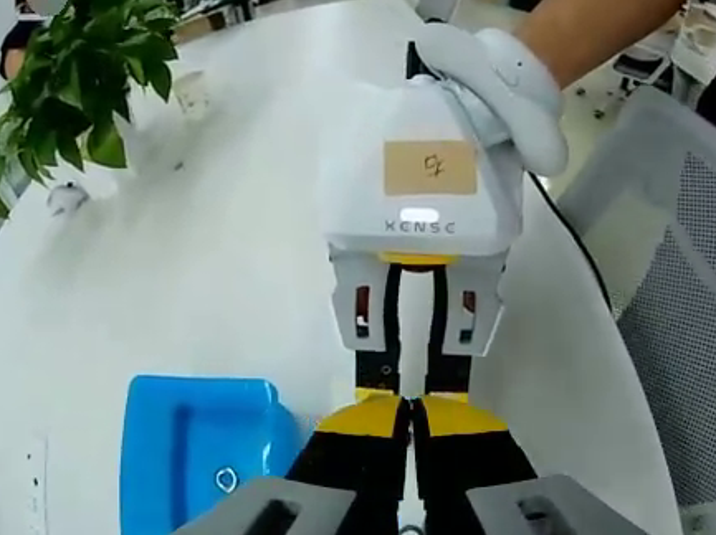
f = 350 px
The camera is separated from the blue container located at (200, 436) by 19.7 centimetres.
Judging from the image, the tan sticker located at (419, 167) is about 2.5 centimetres long.
The camera sees the tan sticker located at (419, 167) at a depth of 9.6 centimetres.
